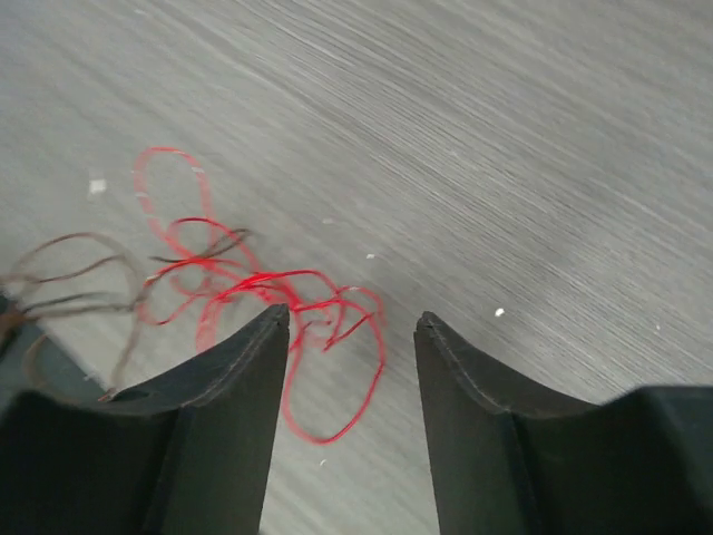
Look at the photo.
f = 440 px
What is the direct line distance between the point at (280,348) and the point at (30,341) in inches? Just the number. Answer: 10
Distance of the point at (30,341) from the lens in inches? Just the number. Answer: 12
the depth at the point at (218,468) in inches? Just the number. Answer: 3
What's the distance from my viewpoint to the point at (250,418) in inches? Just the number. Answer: 4
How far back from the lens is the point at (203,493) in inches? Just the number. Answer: 3
